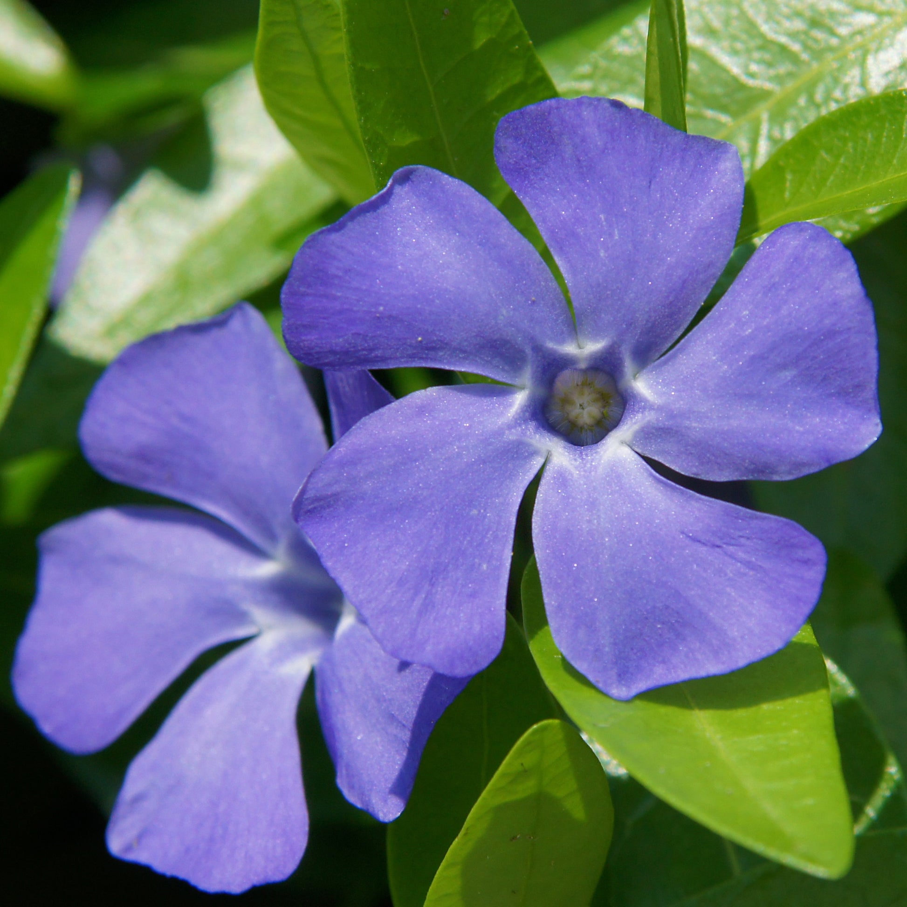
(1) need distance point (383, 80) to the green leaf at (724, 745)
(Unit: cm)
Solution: roughly 4.0 cm
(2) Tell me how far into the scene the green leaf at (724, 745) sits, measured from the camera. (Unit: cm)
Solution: Estimated at 7.8 cm.
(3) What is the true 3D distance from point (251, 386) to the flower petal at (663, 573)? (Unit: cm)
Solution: Somewhere around 3.2 cm.
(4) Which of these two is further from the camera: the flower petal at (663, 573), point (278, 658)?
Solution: Point (278, 658), I'd say.
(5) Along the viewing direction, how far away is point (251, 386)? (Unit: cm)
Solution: I'd estimate 10.0 cm.
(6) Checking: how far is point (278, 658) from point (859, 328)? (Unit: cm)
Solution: Close to 4.5 cm.
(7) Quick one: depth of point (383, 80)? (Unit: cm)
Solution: It's 8.7 cm away.
